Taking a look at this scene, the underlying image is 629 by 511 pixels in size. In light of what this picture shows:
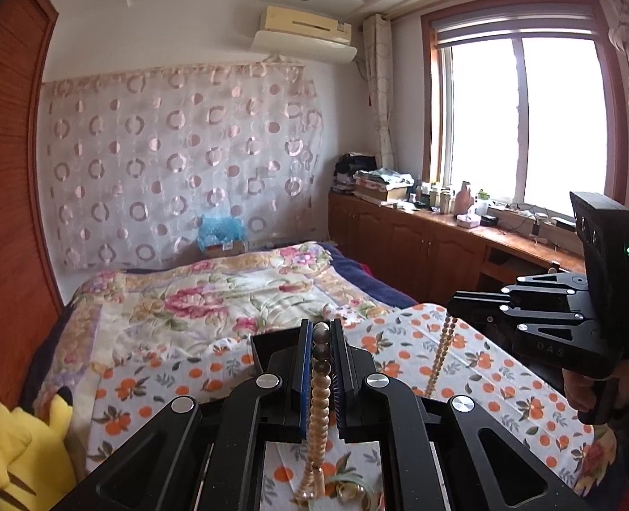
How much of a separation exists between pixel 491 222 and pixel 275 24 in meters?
2.076

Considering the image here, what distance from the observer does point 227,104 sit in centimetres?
177.7

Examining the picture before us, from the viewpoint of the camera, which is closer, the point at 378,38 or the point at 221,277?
the point at 221,277

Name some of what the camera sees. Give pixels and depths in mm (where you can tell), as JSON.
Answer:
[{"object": "pale green bangle", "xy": [345, 505]}, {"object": "yellow plush toy", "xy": [23, 451]}, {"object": "beaded strand", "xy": [441, 357]}, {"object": "orange-print cloth", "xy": [479, 371], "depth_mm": 370}, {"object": "pearl necklace", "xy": [318, 398]}, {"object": "floral quilt", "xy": [215, 295], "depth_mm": 1158}]

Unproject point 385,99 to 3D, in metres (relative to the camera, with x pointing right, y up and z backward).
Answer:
(0.583, 1.305, -1.983)

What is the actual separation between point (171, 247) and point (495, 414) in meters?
2.155

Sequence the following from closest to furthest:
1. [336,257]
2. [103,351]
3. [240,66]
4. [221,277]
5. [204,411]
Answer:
[204,411] → [103,351] → [221,277] → [336,257] → [240,66]

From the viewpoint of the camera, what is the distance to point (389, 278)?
75.32 inches

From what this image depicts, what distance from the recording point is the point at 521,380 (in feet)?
1.089

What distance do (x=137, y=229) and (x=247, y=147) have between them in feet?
3.439

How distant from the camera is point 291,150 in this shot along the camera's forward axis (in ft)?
6.986

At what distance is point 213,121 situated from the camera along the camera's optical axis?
70.13 inches

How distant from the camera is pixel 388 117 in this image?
2063mm

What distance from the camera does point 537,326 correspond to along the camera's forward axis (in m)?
0.133

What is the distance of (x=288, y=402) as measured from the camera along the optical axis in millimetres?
74

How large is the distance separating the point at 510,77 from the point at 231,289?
2.176 m

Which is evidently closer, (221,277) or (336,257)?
(221,277)

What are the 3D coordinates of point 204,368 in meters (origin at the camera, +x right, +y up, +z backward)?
(-0.172, -0.175, -0.378)
